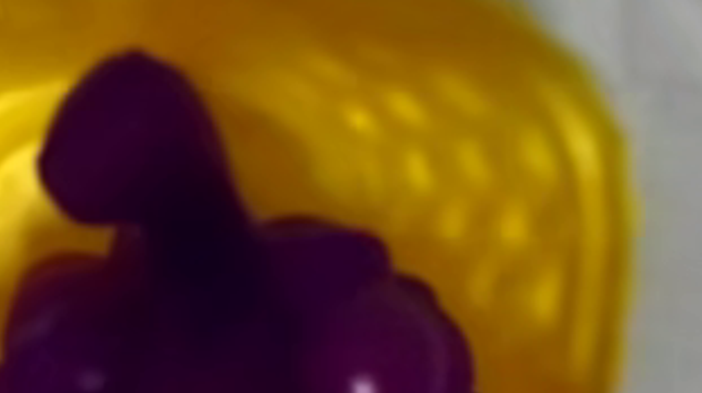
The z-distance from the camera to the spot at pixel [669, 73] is 27.2cm.
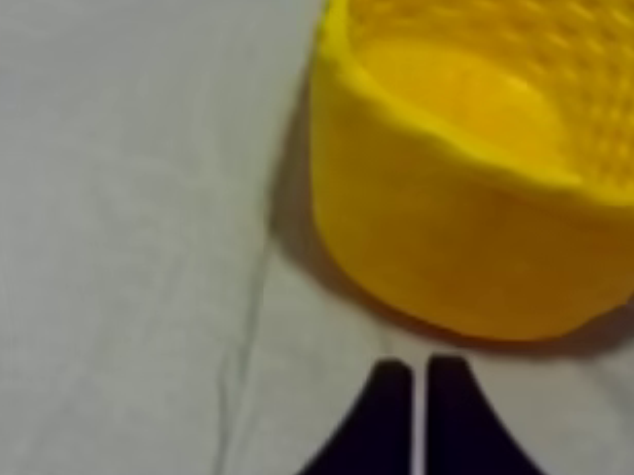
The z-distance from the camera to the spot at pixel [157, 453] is 26.2cm.
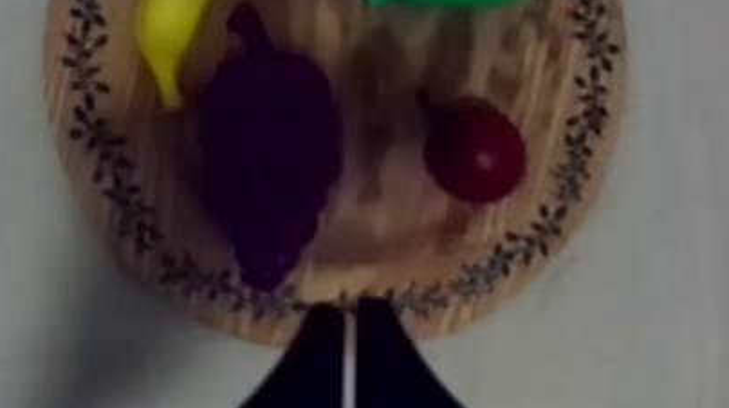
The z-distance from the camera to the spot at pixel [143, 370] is 34.9cm.
